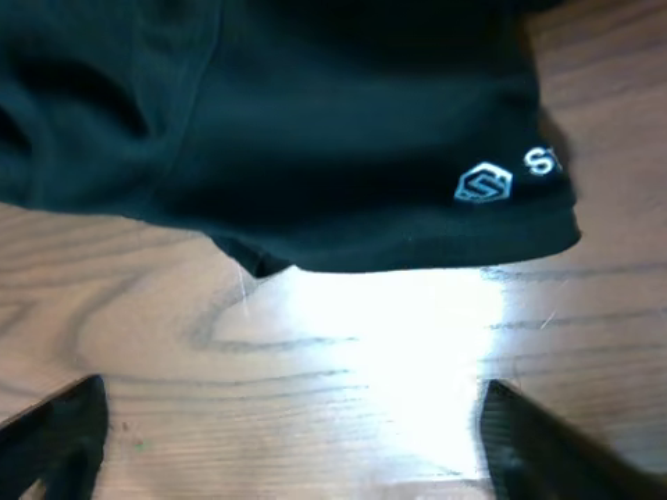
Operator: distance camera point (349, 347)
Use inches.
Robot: Approximately 8.8 in.
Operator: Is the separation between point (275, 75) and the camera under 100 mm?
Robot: no
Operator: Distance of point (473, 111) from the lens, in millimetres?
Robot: Estimated at 158 mm.
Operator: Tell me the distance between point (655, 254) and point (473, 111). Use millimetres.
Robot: I get 90 mm.
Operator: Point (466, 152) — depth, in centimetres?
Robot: About 16.2 cm from the camera.
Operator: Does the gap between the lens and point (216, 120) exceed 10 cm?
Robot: yes
